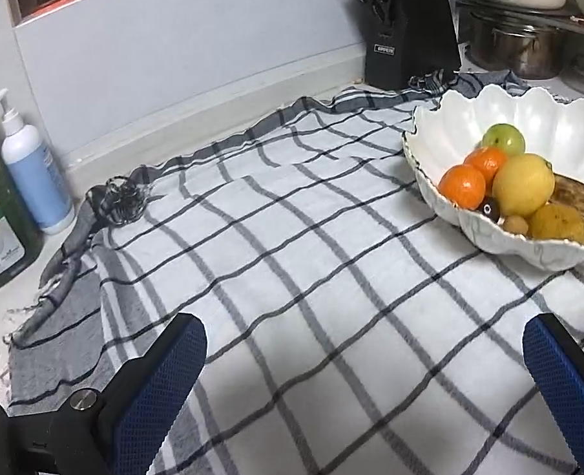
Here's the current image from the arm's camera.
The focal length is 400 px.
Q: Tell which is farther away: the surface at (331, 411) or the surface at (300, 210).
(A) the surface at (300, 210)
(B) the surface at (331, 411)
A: A
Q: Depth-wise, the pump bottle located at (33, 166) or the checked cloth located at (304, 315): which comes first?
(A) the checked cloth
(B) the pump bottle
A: A
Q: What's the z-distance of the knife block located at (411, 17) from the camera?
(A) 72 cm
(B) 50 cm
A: B
